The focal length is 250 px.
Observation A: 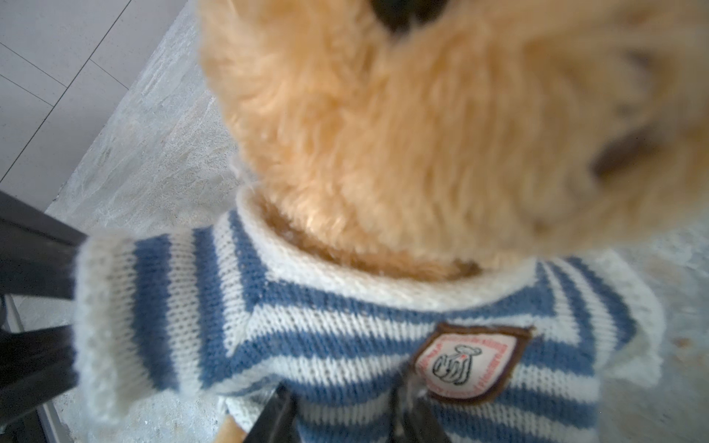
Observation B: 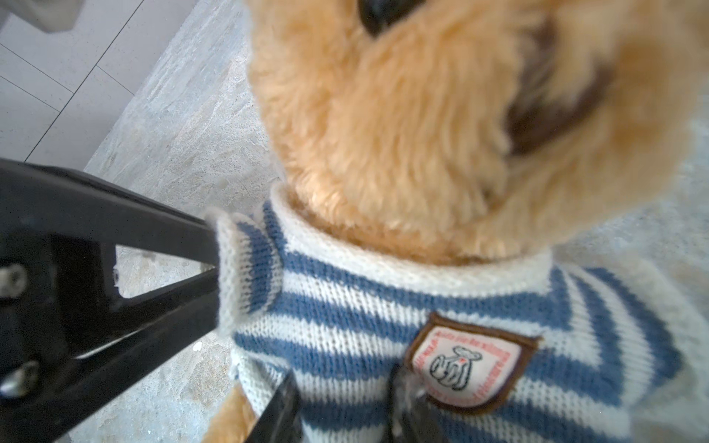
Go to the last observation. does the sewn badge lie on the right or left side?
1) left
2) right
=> 2) right
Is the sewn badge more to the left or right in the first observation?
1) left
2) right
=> 2) right
